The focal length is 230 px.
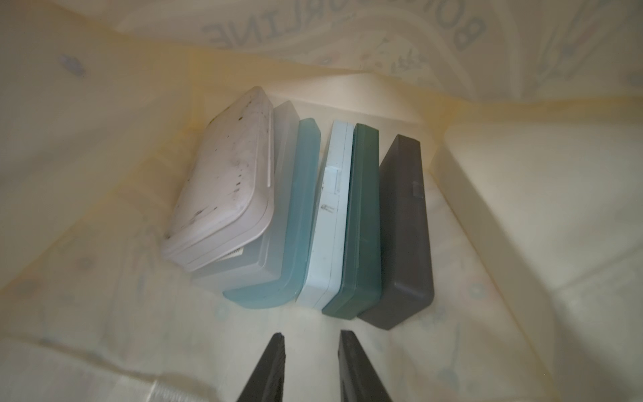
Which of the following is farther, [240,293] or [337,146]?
[337,146]

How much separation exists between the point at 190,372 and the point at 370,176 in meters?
0.21

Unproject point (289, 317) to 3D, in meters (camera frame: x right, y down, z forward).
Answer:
(-0.021, 0.090, 0.203)

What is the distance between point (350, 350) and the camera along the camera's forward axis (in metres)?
0.08

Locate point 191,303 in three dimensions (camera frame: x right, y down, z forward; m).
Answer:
(-0.106, 0.076, 0.197)

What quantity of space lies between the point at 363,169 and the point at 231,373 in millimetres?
196

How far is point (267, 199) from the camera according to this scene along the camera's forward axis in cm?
16.1

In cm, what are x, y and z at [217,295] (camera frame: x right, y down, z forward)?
(-8.6, 7.1, 20.4)

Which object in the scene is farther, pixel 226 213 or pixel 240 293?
pixel 240 293

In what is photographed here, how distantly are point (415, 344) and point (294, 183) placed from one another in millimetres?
176

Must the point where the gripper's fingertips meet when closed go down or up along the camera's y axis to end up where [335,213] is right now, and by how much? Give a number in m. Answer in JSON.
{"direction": "up", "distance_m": 0.048}

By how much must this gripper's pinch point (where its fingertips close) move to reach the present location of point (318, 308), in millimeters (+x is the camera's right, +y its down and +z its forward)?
(5, 32, 110)

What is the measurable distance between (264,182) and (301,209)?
0.05m

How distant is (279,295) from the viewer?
17.8 centimetres

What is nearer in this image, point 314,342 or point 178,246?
point 178,246

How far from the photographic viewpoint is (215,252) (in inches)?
6.61

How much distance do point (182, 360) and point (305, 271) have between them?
0.12 meters

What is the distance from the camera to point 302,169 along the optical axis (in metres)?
0.22

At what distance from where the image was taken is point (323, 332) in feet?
0.66

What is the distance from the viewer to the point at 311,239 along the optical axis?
0.18 m

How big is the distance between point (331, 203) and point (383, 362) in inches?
5.32

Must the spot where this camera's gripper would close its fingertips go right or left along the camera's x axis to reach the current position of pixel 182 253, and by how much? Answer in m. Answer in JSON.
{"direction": "left", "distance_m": 0.097}

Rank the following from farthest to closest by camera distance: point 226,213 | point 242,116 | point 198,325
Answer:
point 242,116, point 198,325, point 226,213

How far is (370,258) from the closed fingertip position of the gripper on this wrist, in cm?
9.2

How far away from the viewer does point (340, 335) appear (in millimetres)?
90

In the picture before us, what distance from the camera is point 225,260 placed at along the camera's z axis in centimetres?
17.3

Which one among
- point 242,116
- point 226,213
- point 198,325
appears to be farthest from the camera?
point 242,116
